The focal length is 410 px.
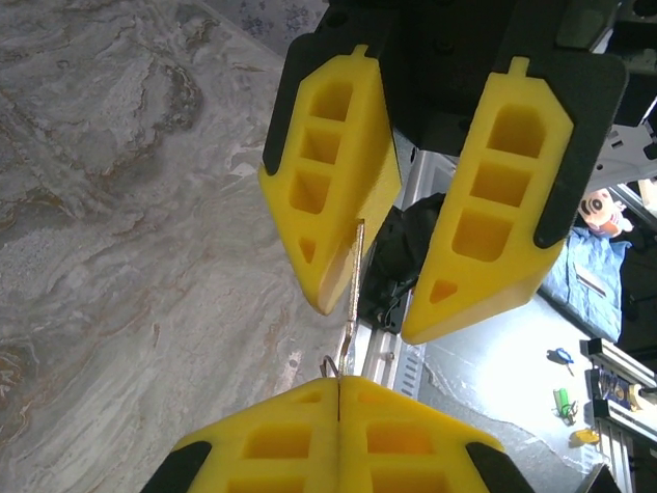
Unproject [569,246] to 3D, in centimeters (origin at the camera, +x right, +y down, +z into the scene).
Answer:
(51.0, 0.0, 85.2)

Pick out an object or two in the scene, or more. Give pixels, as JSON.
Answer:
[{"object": "thin silvery key", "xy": [355, 278]}]

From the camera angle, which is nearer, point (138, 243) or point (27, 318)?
point (27, 318)

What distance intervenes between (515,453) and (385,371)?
0.795 ft

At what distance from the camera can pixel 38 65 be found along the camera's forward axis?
0.455 meters

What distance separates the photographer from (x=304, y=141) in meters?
0.108

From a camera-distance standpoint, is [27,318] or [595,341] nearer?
[27,318]

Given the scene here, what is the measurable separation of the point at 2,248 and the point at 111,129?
0.574 feet

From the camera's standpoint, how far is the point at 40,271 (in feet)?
1.239

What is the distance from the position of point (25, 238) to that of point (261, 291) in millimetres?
236

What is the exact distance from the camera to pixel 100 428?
352 mm

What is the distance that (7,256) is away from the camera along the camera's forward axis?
36.9 centimetres

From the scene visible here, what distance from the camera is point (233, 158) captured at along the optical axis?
0.535m

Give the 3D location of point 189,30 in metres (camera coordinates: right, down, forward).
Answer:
(-0.201, -0.312, 0.586)

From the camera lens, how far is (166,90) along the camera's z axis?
52.6 centimetres

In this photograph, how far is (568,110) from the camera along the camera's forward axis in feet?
0.278

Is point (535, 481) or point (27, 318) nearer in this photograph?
point (27, 318)

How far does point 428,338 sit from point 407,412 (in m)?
0.027
